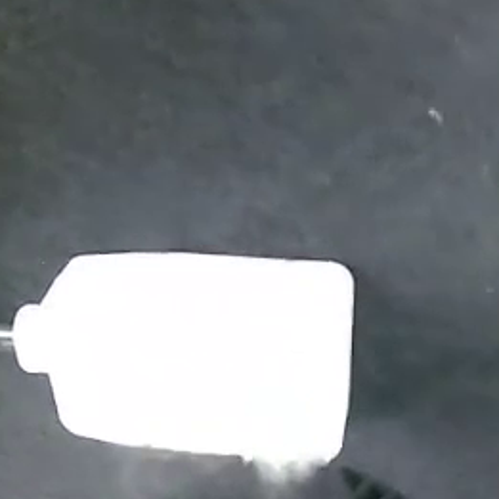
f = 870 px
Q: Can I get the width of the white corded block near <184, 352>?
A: 0.032 m
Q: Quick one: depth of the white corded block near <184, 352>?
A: Close to 0.131 m.
